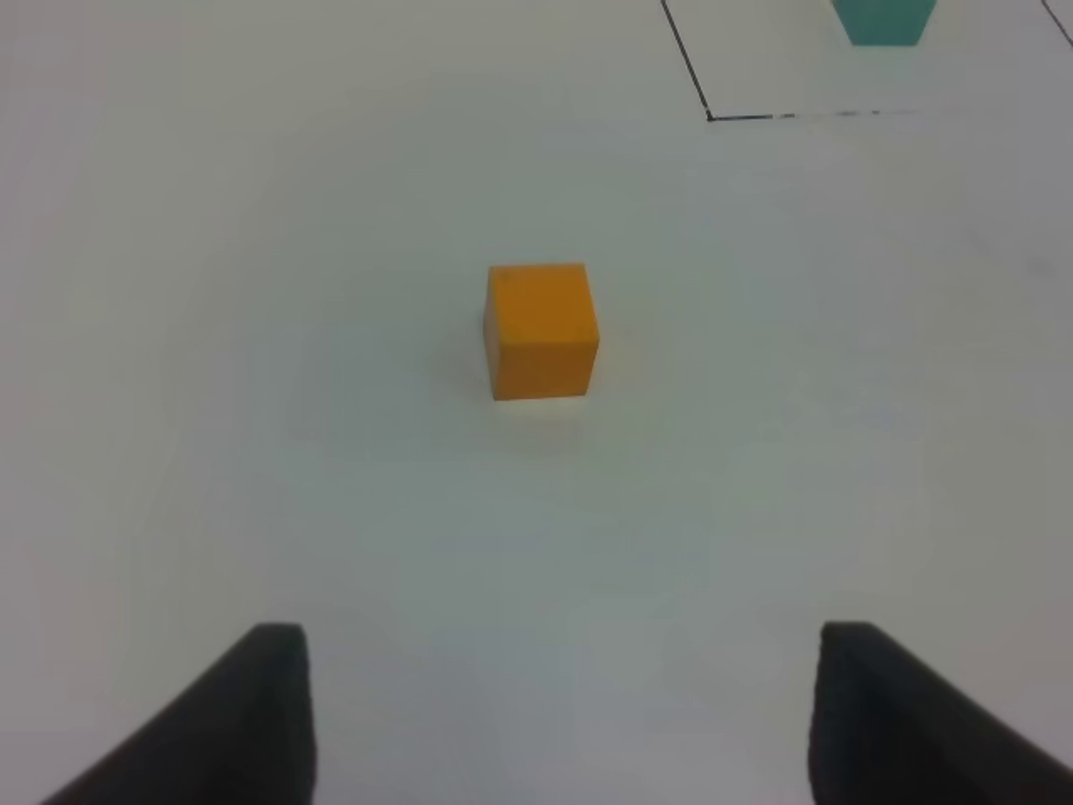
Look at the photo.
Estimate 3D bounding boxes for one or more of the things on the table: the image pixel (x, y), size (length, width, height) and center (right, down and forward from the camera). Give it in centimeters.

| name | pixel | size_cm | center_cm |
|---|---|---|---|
| orange cube | [540, 321] | [4.2, 4.2, 3.7] | [0.0, -2.7, 41.8] |

